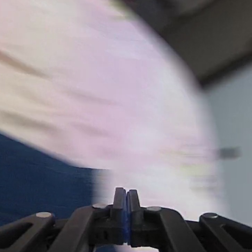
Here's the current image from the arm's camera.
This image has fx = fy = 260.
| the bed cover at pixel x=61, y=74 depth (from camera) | 12.5 inches |
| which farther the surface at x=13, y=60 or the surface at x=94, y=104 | the surface at x=94, y=104 |
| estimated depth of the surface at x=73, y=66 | 13.5 inches |
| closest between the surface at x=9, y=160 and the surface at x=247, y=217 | the surface at x=9, y=160 |
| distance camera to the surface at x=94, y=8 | 17.7 inches |
